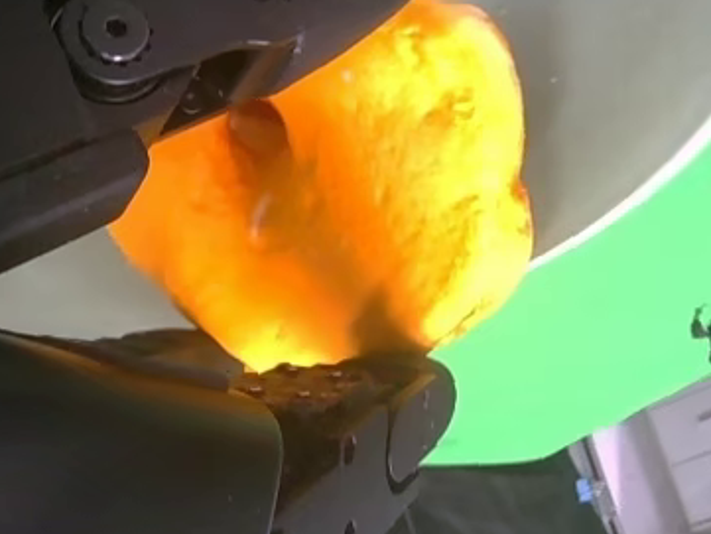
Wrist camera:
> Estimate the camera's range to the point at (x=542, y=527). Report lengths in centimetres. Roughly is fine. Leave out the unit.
117
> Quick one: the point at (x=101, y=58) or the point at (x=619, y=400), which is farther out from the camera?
point at (x=619, y=400)
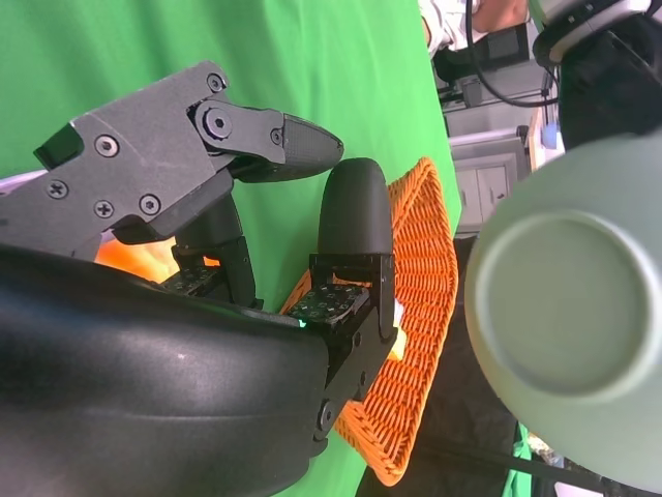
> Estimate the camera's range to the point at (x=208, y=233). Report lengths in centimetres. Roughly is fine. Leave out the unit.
16
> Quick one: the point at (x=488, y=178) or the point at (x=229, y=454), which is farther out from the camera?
point at (x=488, y=178)
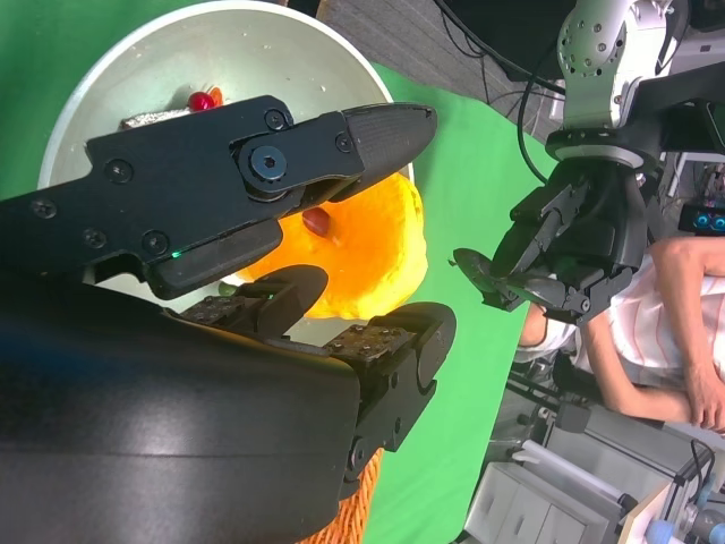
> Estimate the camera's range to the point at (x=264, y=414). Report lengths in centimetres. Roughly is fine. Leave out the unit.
6
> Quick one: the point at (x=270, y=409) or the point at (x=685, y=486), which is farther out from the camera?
point at (x=685, y=486)
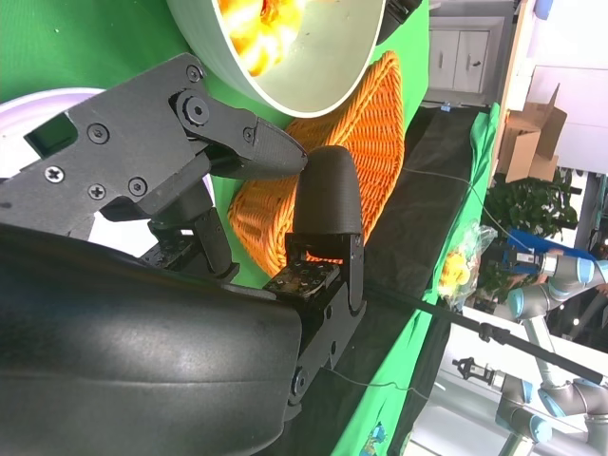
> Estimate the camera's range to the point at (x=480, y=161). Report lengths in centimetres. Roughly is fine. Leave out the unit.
122
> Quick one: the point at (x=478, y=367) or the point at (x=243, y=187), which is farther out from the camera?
point at (x=478, y=367)
